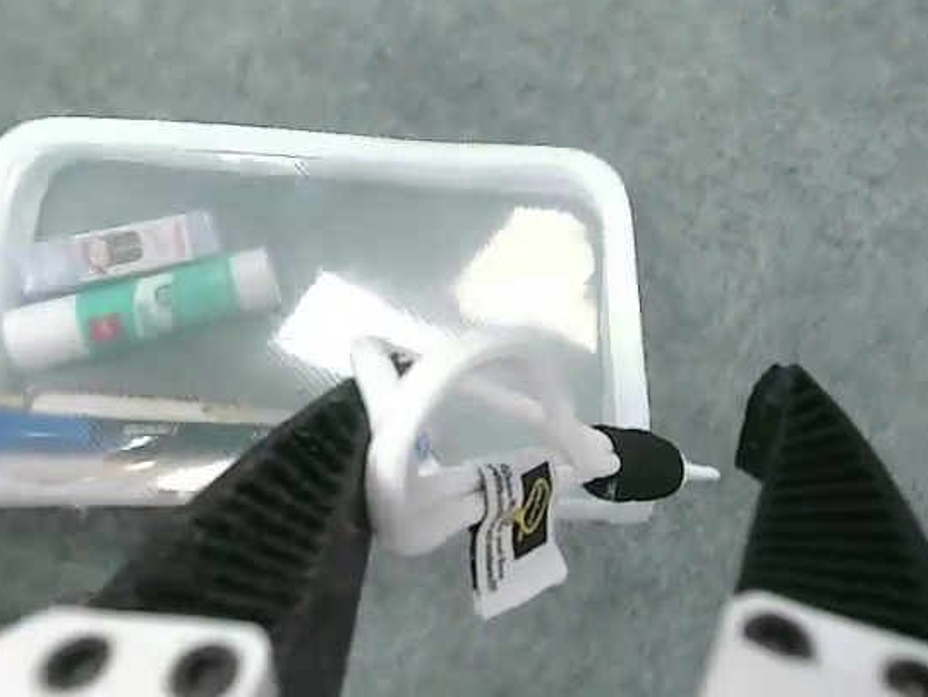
Prompt: What's the actual width across the glue stick at pixel x=78, y=327 in centimetres? Answer in JSON.
Response: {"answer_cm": 2.0}

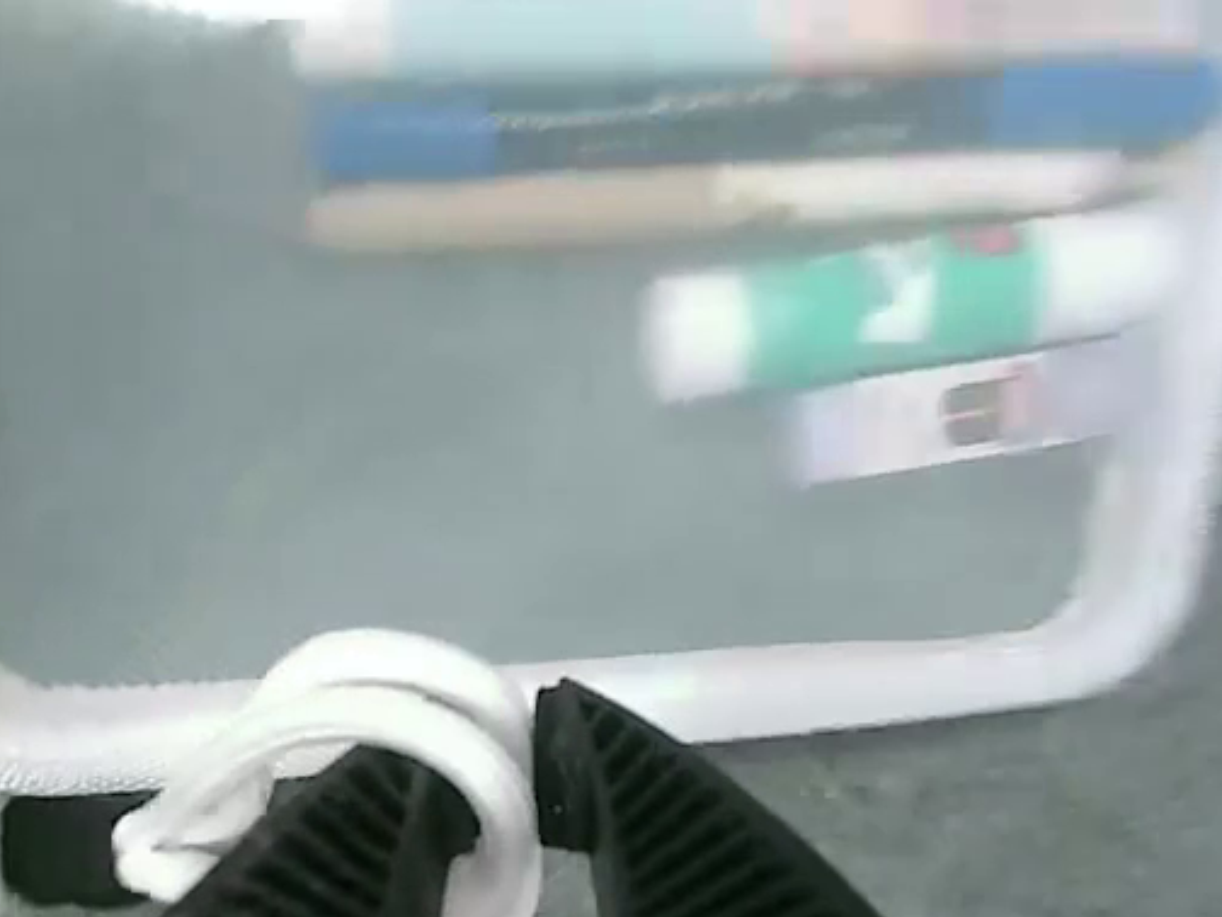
Prompt: What's the actual width across the green-and-white tube at pixel x=951, y=297 in centimetres? Answer in JSON.
Response: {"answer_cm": 2.1}

